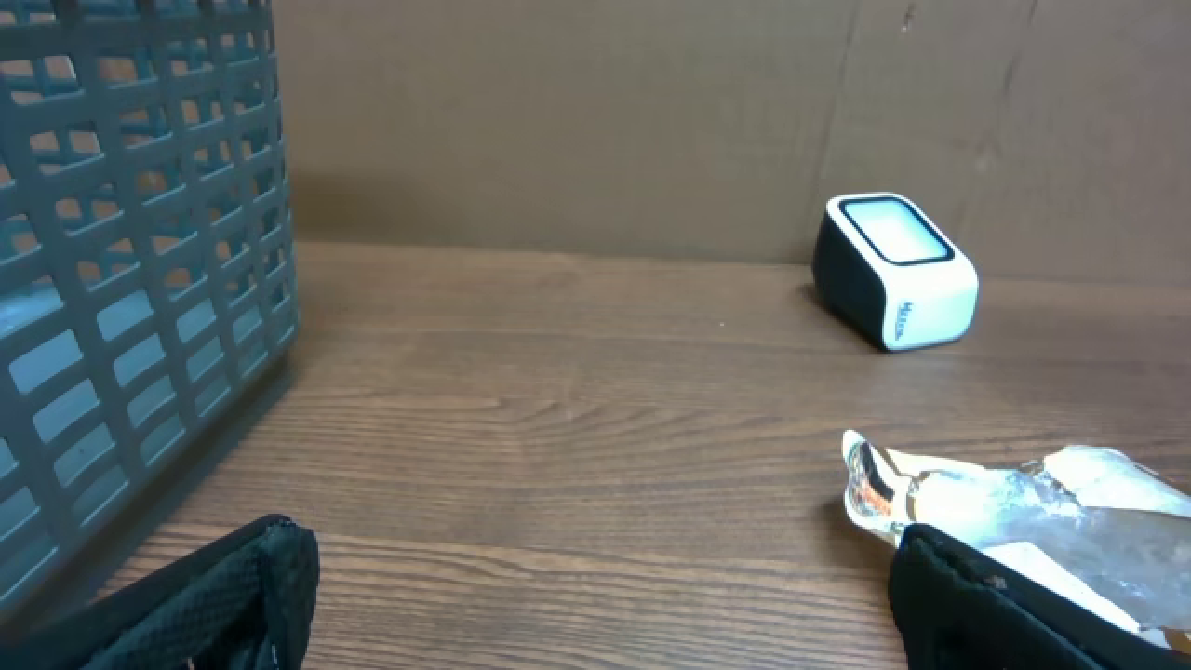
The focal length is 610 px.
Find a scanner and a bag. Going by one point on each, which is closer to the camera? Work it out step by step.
Scanner: pixel (897, 270), depth ≈ 45.8 cm
Bag: pixel (1041, 503), depth ≈ 30.0 cm
Depths: 30.0 < 45.8
Answer: bag
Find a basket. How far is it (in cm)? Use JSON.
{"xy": [131, 280], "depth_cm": 24.8}
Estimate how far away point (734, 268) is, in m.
0.61
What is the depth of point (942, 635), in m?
0.08
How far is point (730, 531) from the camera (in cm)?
31.6
